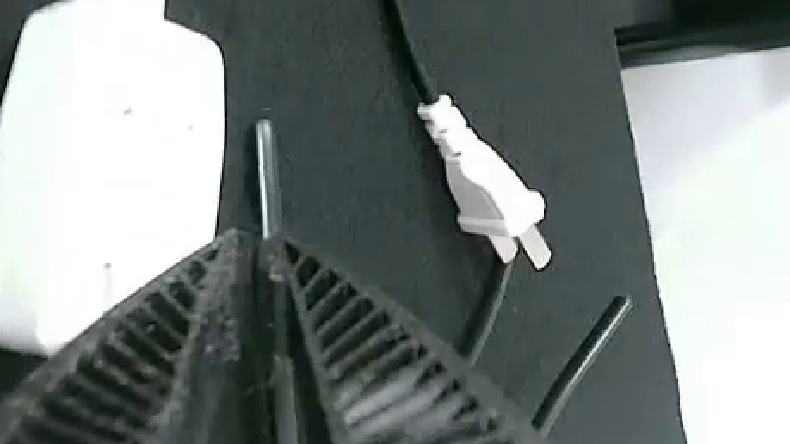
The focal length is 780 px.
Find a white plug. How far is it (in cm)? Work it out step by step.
Pixel: (501, 209)
Edges: (458, 208), (506, 163)
Span in the image = sqrt((506 - 458)^2 + (208 - 163)^2) = 66 px
Physical span: about 1.7 cm
Depth = focal length * physical span / span in the image = 780 * 1.7 / 66 = 20.1 cm
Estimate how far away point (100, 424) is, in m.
0.089
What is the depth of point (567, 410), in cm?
24.7
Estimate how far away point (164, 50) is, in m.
0.118
